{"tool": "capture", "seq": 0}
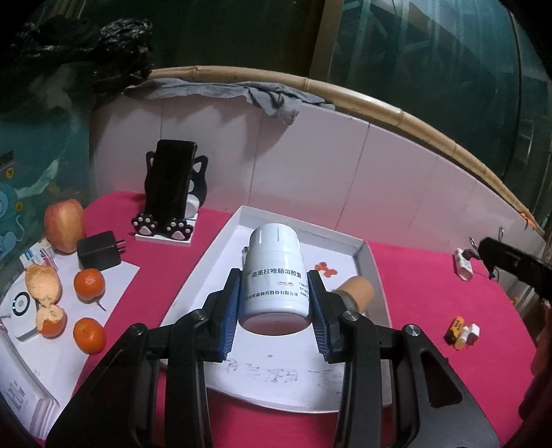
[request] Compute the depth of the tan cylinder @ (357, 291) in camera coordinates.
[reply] About 24.9 cm.
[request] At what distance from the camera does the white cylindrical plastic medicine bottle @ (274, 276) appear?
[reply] I'd say 9.6 cm.
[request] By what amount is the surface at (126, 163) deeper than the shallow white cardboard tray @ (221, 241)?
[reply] Approximately 5.0 cm.
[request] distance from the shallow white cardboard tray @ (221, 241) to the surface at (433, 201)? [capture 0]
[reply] approx 48.8 cm
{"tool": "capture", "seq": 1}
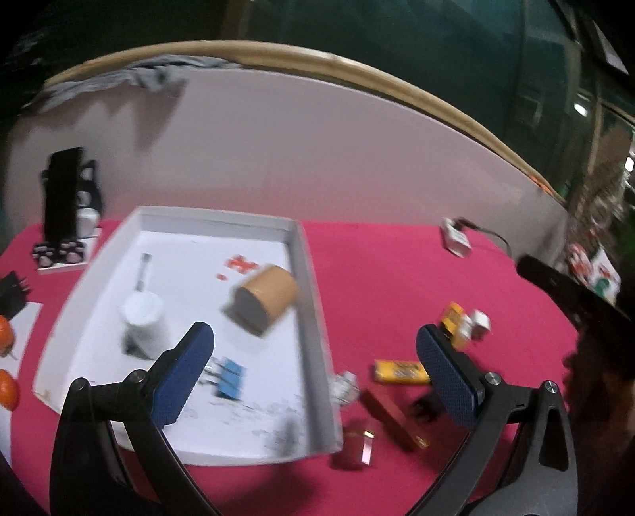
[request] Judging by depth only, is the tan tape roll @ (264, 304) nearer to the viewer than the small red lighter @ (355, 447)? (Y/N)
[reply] N
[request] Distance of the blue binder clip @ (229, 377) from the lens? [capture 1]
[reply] It's 17.8 cm away.
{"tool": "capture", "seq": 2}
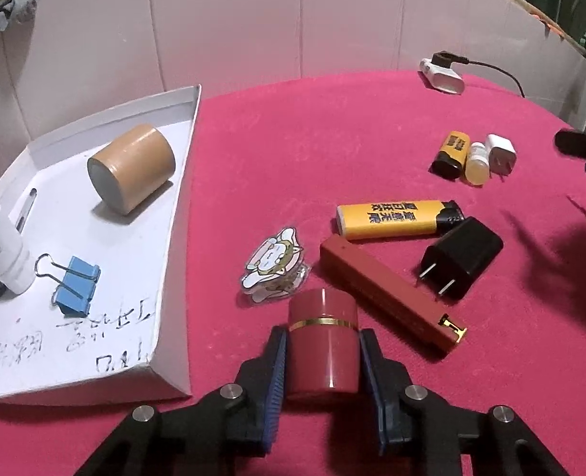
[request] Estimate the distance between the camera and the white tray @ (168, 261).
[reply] Estimated at 11.1 cm.
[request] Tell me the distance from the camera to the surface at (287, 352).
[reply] Approximately 10.2 cm.
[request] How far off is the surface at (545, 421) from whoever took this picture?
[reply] Approximately 8.0 cm.
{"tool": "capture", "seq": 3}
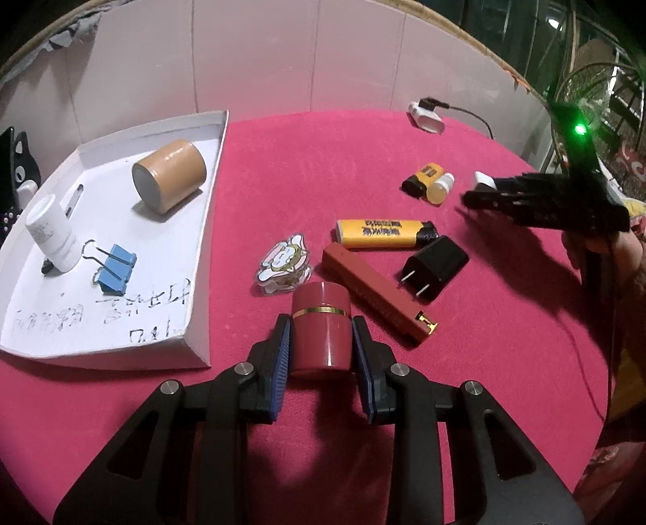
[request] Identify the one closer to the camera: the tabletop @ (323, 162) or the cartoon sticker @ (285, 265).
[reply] It's the cartoon sticker.
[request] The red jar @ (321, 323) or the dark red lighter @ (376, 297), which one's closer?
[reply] The red jar is nearer.
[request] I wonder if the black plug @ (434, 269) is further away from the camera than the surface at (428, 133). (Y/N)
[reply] N
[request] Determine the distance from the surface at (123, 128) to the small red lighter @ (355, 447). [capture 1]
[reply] Estimated: 46.8 cm.
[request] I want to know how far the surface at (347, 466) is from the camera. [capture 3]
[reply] Its depth is about 8.7 cm.
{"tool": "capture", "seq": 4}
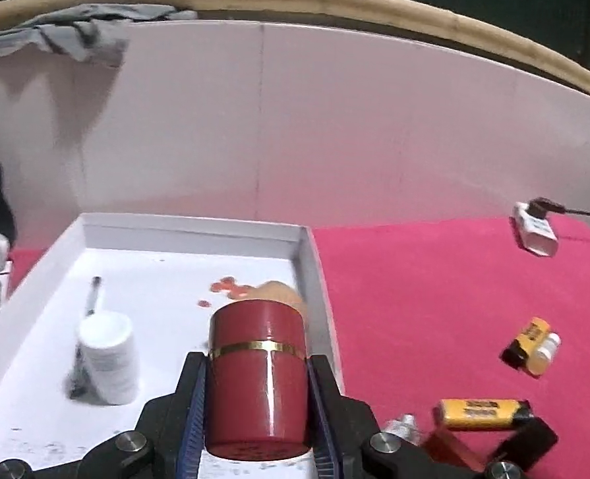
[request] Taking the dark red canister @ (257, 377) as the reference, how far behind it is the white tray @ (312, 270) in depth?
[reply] It's 27.9 cm deeper.
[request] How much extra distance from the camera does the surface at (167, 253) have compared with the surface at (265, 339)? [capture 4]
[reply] 32.1 cm, approximately.
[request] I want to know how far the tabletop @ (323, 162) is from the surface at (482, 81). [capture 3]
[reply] Looks like 70.0 cm.
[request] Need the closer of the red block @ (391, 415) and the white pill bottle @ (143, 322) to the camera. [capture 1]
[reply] That's the white pill bottle.
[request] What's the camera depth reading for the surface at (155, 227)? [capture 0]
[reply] Approximately 29.7 cm.
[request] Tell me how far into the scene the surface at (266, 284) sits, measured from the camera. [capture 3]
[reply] Close to 13.8 cm.
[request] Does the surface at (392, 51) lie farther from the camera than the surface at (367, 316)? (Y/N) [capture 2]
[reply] Y
